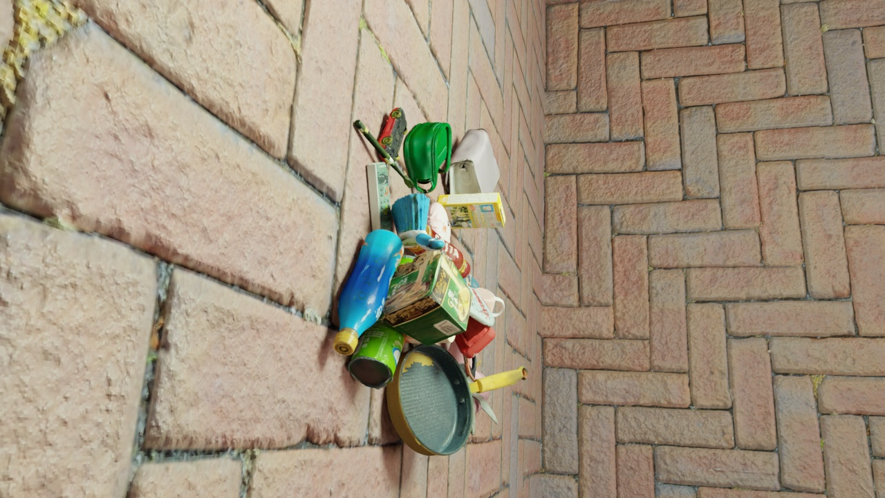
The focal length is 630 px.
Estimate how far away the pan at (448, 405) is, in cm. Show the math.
Endpoints: (393, 375), (527, 375)
Actual size ≈ 24.9 cm
Apparent size = 527 - 393 = 134 px
Depth = focal length · actual size / apparent size = 630 · 24.9 / 134 = 117.1 cm
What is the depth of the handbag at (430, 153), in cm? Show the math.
Endpoints: (427, 122), (427, 192)
Actual size ≈ 13.9 cm
Apparent size = 192 - 122 = 70 px
Depth = focal length · actual size / apparent size = 630 · 13.9 / 70 = 125.1 cm
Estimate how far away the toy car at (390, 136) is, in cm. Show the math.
Endpoints: (400, 107), (386, 151)
Actual size ≈ 7.9 cm
Apparent size = √((400 - 386)² + (151 - 107)²) = 46 px
Depth = focal length · actual size / apparent size = 630 · 7.9 / 46 = 108.2 cm
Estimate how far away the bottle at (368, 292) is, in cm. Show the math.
Endpoints: (386, 229), (342, 354)
Actual size ≈ 19.4 cm
Apparent size = √((386 - 342)² + (354 - 229)²) = 133 px
Depth = focal length · actual size / apparent size = 630 · 19.4 / 133 = 91.9 cm
